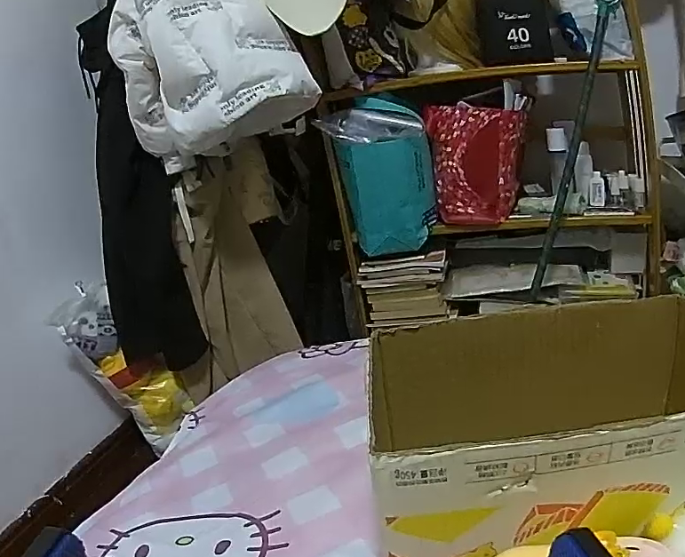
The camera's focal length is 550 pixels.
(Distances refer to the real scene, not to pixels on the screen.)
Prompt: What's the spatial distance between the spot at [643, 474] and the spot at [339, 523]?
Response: 0.208 m

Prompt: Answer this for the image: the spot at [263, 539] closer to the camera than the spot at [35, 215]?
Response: yes

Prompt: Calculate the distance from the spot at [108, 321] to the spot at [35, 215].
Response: 0.304 m

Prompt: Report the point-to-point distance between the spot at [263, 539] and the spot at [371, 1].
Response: 1.023 m

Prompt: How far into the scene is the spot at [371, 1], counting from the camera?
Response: 1.029 m

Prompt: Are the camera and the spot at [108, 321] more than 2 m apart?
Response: no

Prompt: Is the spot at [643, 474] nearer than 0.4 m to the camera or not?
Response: yes

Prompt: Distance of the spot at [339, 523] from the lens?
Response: 0.353 m

